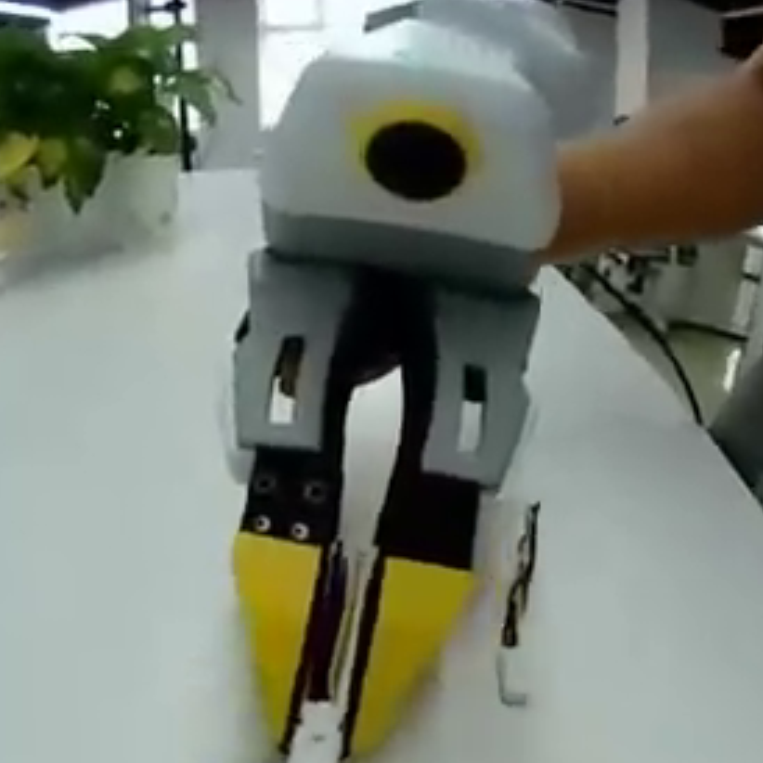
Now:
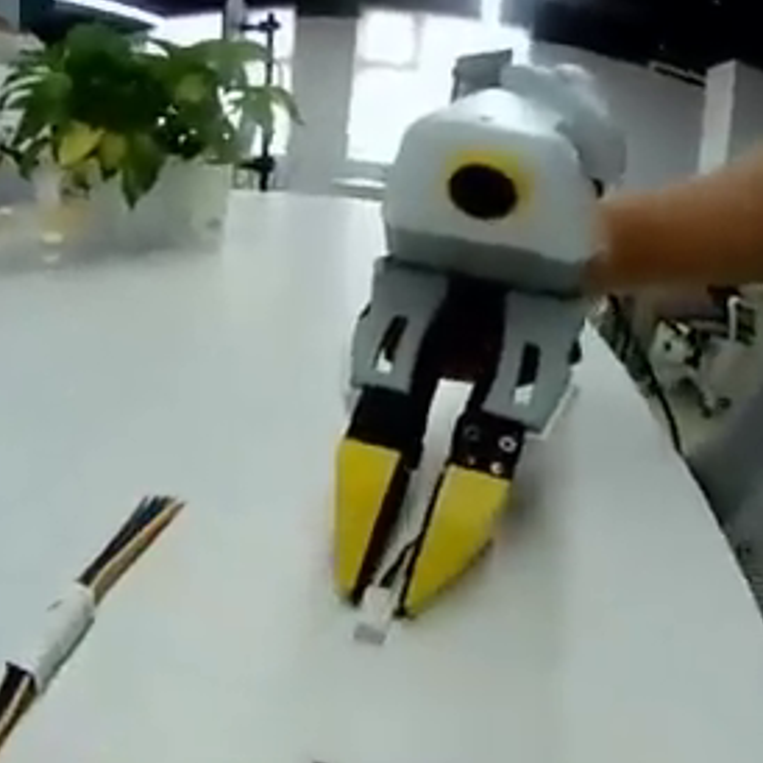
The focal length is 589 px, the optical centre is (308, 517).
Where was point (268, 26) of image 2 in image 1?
[174, 6]
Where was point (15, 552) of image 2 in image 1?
[87, 663]
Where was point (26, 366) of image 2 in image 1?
[11, 414]
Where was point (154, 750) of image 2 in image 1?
out of view
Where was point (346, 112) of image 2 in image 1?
[256, 82]
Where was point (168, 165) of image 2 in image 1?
[110, 163]
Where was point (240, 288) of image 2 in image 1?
[211, 288]
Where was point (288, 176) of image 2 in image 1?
[208, 154]
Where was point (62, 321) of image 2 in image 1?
[33, 353]
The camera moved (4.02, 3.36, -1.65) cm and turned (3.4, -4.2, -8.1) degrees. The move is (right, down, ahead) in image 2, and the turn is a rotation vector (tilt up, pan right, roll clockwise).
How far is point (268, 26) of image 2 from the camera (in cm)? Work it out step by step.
Same point in image 1: (174, 6)
Lens distortion: too large to triangulate
Depth by eye ≈ 162.8 cm
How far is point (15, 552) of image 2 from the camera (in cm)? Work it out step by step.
Same point in image 1: (87, 663)
Lens distortion: too large to triangulate
Depth by eye ≈ 18.7 cm
